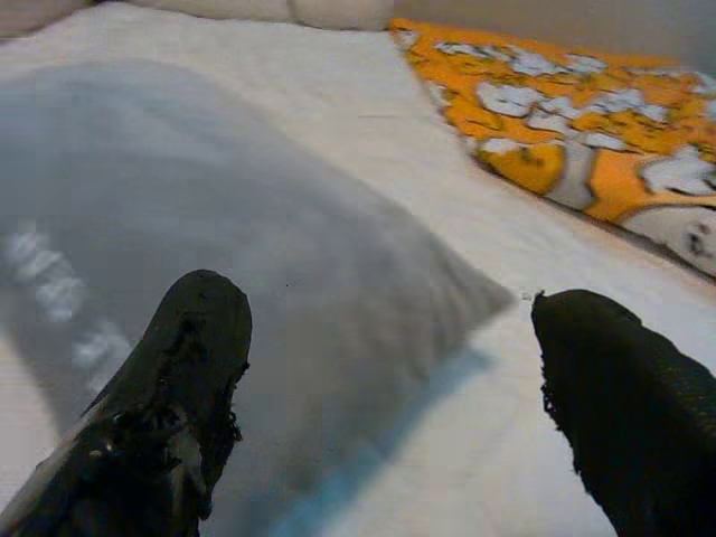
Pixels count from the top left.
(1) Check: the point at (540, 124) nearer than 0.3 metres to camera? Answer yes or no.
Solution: no
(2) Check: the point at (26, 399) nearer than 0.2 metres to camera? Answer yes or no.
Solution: no
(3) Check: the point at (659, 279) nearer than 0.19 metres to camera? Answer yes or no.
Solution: no
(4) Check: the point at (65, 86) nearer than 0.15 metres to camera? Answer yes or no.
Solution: no
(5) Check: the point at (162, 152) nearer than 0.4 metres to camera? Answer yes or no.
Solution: yes
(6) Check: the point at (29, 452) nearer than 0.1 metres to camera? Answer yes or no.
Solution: no
